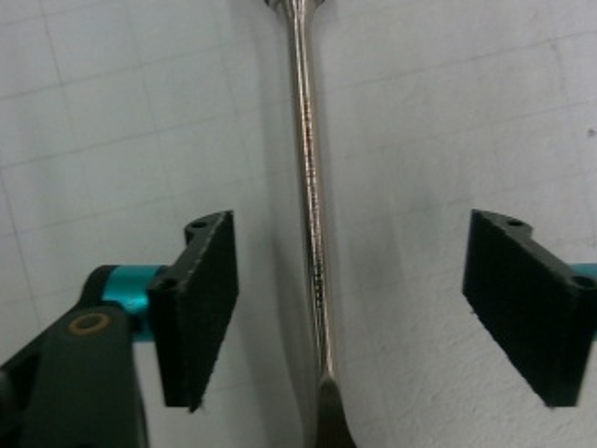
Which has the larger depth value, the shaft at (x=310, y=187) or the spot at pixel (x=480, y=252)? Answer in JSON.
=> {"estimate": "shaft at (x=310, y=187)"}
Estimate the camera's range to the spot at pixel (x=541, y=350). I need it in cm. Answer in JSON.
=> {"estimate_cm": 6.6}
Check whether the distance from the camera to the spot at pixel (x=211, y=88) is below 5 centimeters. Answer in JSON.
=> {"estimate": false}
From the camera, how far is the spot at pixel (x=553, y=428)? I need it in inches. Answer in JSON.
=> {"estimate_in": 4.7}
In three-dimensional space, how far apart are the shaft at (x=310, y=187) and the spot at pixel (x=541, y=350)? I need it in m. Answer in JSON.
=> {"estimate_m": 0.071}
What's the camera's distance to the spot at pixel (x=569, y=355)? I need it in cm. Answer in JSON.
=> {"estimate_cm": 6.2}
